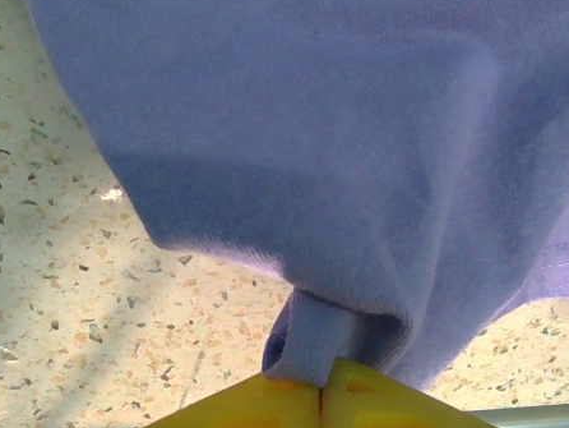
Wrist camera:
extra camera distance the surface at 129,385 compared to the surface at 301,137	3.8 cm
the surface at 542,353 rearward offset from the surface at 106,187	4.3 cm
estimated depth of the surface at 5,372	14.0 cm
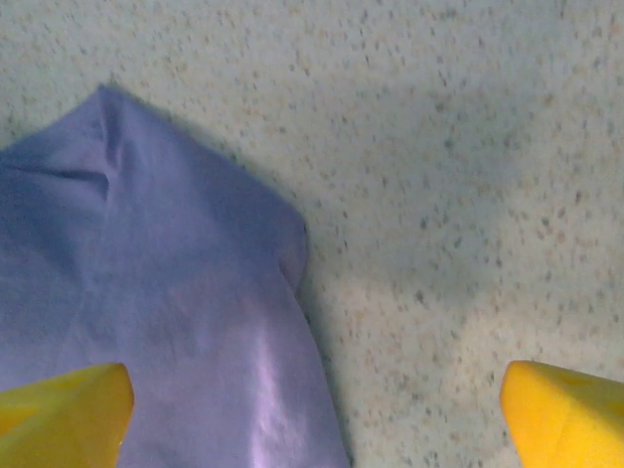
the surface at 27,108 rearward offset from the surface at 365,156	5.5 cm
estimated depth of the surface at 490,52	17.2 cm
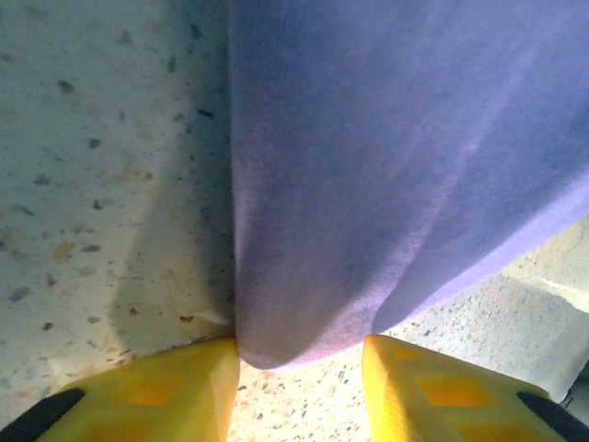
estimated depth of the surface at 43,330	6.2 cm
